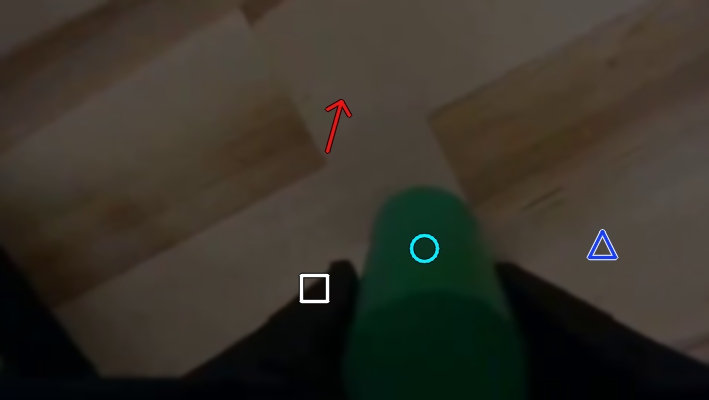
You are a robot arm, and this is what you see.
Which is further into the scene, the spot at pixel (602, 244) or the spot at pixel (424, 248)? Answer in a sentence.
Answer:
That would be the spot at pixel (602, 244).
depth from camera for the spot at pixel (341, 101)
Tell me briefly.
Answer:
Approximately 12.0 centimetres.
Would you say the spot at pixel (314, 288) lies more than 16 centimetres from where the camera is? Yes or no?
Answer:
no
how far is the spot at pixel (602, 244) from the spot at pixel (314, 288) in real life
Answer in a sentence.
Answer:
The distance is about 8.1 centimetres.
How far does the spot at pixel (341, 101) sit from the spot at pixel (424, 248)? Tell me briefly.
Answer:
approx 5.1 centimetres
